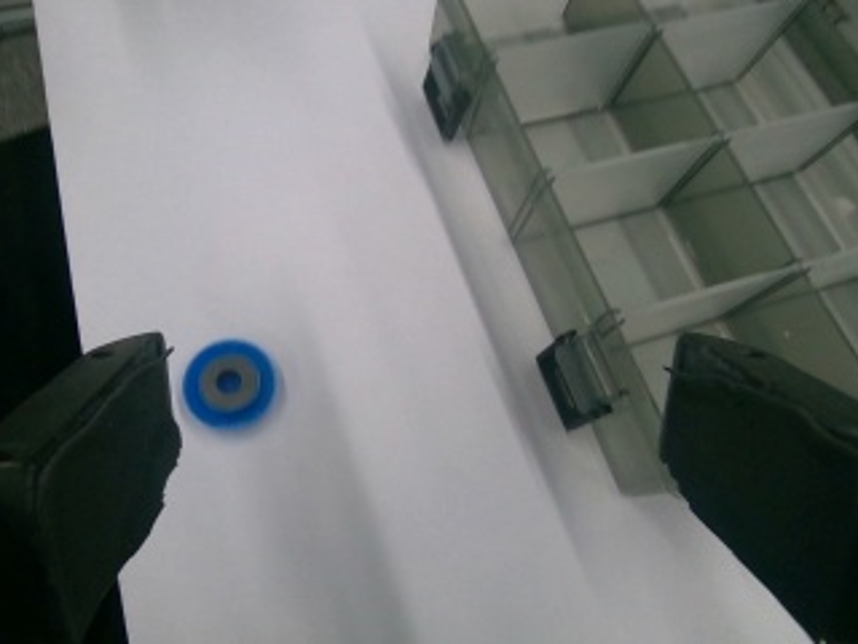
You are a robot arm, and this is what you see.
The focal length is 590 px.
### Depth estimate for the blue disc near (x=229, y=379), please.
7.3in

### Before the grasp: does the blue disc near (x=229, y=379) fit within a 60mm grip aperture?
Yes

